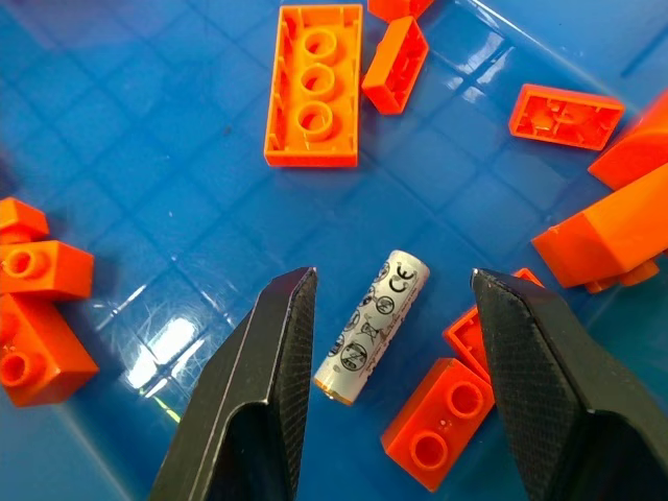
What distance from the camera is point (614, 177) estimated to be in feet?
0.462

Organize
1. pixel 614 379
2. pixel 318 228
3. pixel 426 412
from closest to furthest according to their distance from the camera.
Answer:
pixel 614 379
pixel 426 412
pixel 318 228

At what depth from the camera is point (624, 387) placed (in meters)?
0.060

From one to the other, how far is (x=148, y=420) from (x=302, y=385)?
80mm

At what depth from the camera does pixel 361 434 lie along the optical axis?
0.419 feet

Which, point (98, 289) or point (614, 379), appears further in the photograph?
point (98, 289)

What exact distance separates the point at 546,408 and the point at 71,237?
15.7 centimetres

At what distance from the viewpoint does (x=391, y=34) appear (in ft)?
0.505

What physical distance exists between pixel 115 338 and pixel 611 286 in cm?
16.3

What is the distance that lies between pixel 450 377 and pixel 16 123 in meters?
0.188

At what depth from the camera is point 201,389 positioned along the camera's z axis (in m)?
0.064

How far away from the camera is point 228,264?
14.5cm

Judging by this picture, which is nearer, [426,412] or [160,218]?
[426,412]

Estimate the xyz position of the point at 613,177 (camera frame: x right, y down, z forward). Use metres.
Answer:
(0.099, -0.025, 0.141)

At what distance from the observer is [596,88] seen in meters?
0.154

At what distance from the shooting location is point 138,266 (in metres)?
0.146

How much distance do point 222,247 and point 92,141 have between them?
0.231 feet

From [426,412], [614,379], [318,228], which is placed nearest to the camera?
[614,379]

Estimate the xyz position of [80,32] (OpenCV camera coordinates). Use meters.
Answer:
(-0.106, -0.093, 0.174)

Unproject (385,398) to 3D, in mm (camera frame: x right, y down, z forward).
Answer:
(18, 47, 131)

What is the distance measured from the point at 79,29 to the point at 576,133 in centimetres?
20.4

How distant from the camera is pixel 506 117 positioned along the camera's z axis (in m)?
0.157
